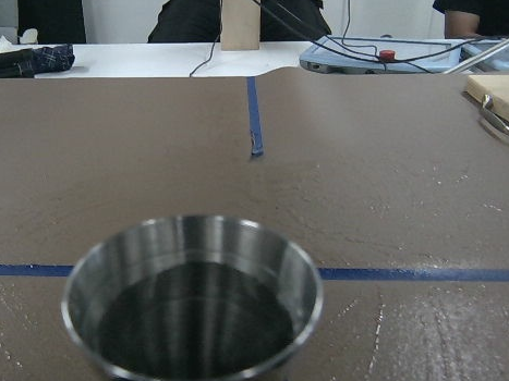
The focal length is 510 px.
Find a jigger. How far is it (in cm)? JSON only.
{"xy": [190, 310], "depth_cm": 11.5}
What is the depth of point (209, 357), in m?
0.116
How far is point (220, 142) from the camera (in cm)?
45.4
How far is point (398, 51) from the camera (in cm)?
104.2
